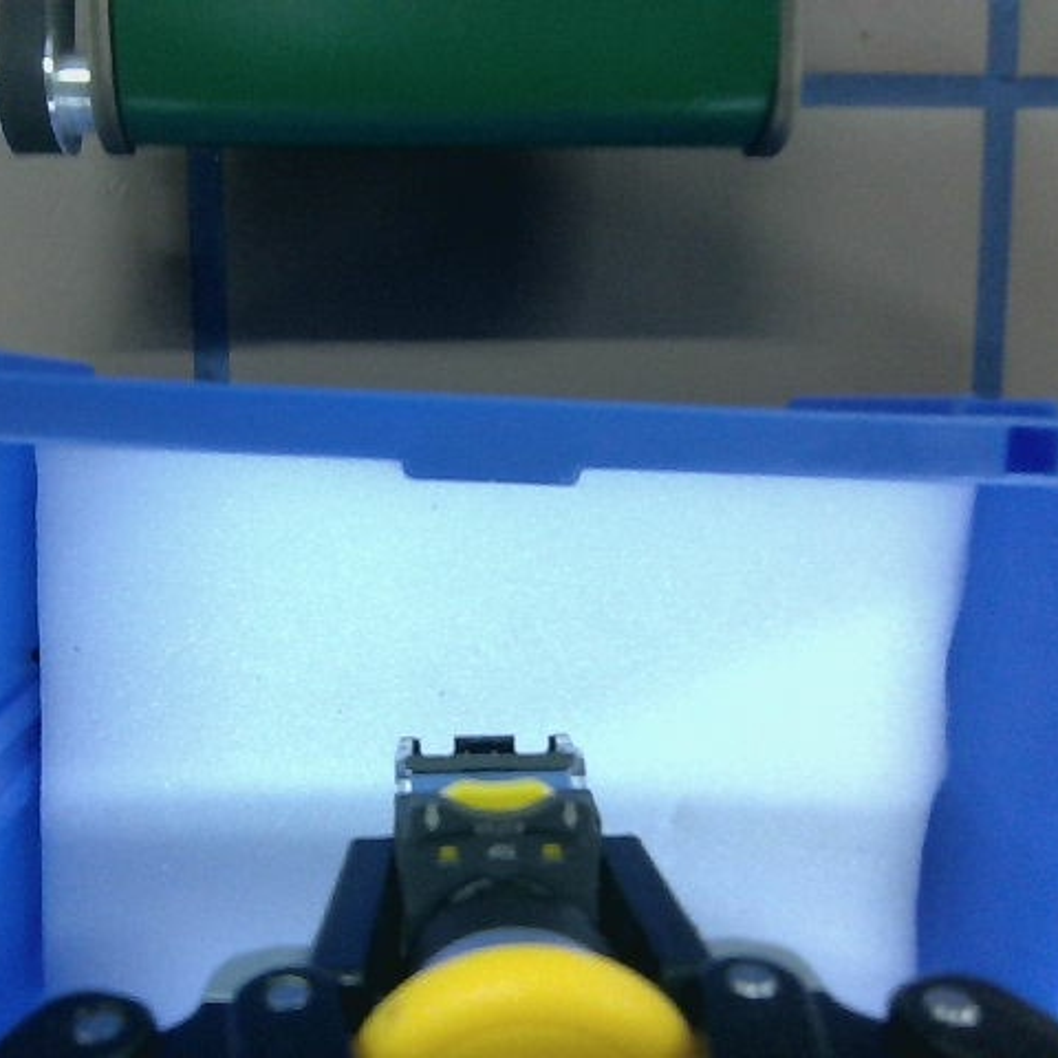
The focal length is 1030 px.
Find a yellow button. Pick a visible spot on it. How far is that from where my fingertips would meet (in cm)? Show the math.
Where the fingertips would meet: pixel (492, 898), depth ~ 16.0 cm
Yellow button: pixel (516, 1026), depth ~ 10.7 cm
Ahead = object depth - fingertip depth = 10.7 - 16.0 = -5.3 cm
Right of the fingertips ~ -0.1 cm
Down from the fingertips ~ -0.6 cm
Distance = sqrt(ahead**2 + right**2 + down**2) = sqrt((-5.3)**2 + (-0.1)**2 + (-0.6)**2) = 5.3 cm
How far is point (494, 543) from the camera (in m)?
0.28
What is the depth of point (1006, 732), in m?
0.28
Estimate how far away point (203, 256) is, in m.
0.30
